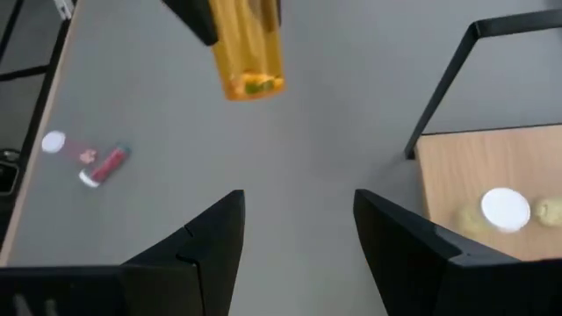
Depth to the surface at (480, 198), please. Answer in centimeters.
18.3cm.
Which is nearer in depth, the surface at (541, 89) or the surface at (473, 269)?
The surface at (473, 269).
Tell which is farther away: the surface at (203, 296) or the surface at (72, 246).
The surface at (72, 246).
Depth reading at the surface at (262, 162) (centimeters)?
33.7cm.
How much is the distance from the surface at (203, 296) to the surface at (270, 160) (centimeters)?
27.4cm.
How far back from the lens is the surface at (270, 160) (centimeters)?
33.7cm.
In the actual world, the surface at (262, 162) is how far from the surface at (473, 269) (centimeters)?
29.2cm.
